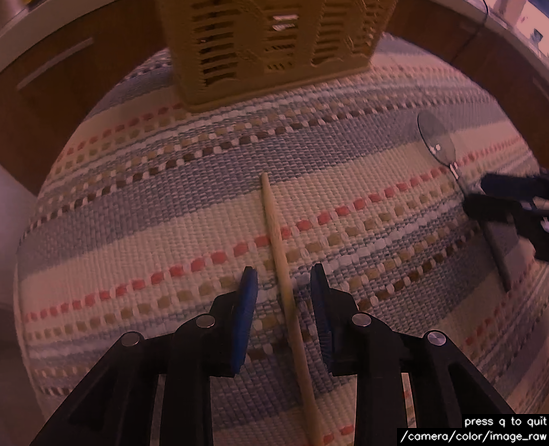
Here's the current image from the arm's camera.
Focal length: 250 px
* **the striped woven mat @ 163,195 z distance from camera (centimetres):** 14.5
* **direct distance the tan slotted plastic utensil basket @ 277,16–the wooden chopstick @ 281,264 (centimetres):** 15.7
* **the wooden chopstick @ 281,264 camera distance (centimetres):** 13.5
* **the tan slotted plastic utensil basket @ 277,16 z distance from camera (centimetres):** 12.1
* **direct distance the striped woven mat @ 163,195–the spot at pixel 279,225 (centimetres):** 7.5
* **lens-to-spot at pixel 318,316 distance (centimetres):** 9.6
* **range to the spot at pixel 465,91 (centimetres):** 21.9
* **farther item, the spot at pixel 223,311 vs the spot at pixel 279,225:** spot at pixel 279,225
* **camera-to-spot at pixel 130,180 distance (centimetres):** 14.8
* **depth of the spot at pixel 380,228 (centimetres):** 14.6
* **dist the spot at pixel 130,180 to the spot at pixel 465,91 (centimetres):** 37.8
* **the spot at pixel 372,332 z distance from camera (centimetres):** 7.1
